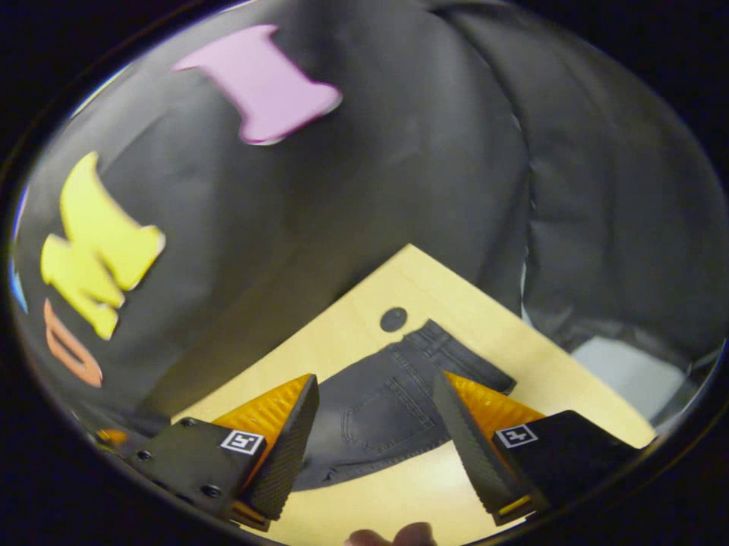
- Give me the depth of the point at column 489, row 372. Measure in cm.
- approx. 26.3 centimeters
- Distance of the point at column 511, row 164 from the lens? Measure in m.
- approx. 0.491 meters
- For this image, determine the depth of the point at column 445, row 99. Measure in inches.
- approx. 15.0 inches
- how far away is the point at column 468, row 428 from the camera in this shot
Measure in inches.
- approx. 2.9 inches
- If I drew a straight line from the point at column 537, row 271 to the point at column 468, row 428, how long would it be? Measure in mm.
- approx. 889 millimeters
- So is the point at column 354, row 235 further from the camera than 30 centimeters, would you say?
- yes
